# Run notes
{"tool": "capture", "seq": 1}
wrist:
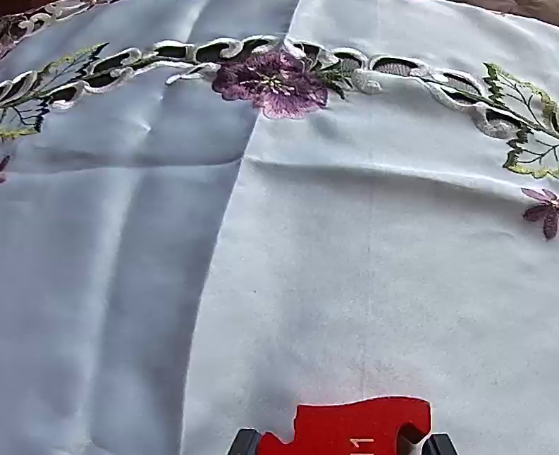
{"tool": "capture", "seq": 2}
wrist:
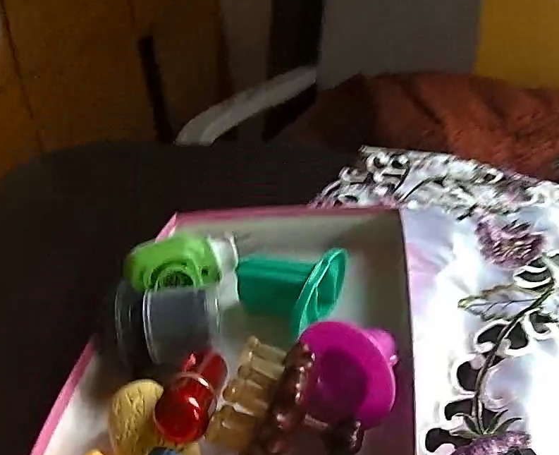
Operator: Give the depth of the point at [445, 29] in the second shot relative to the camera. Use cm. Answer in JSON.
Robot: {"answer_cm": 83.1}
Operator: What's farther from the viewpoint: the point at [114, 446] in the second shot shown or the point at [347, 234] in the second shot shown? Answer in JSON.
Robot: {"answer": "point at [347, 234] in the second shot shown"}
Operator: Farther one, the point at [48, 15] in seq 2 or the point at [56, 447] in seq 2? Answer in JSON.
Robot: {"answer": "point at [48, 15] in seq 2"}
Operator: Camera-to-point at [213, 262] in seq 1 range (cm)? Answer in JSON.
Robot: {"answer_cm": 15.0}
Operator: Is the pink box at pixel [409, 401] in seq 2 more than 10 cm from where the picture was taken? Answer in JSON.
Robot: {"answer": true}
